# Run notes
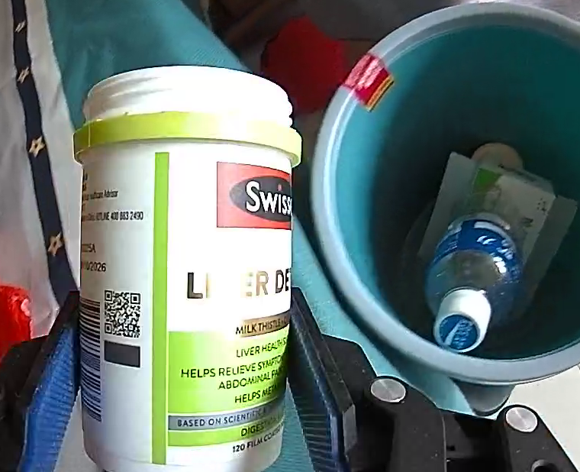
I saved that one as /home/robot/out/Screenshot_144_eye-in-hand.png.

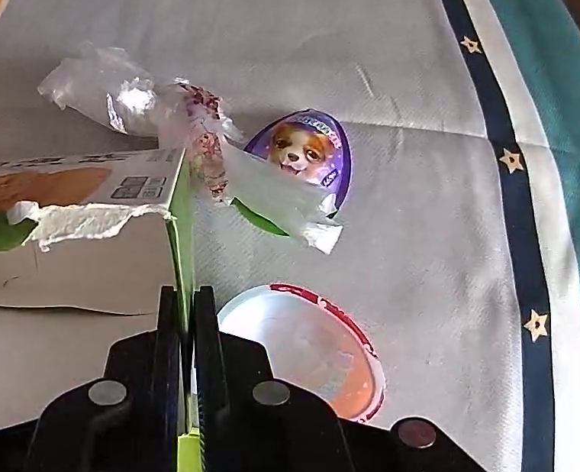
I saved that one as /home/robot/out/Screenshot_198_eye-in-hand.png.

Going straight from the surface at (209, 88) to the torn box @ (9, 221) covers seventeen centimetres.
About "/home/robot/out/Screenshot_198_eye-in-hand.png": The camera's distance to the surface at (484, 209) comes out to twenty-three centimetres.
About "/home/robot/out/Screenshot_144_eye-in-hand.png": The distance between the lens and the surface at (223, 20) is sixty-eight centimetres.
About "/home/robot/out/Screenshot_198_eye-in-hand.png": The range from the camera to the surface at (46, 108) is twenty-two centimetres.
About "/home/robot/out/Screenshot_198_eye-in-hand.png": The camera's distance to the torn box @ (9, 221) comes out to eight centimetres.
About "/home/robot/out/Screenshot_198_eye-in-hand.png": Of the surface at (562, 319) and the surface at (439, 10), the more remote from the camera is the surface at (439, 10).
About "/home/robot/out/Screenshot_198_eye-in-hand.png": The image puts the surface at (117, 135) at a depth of twenty-two centimetres.
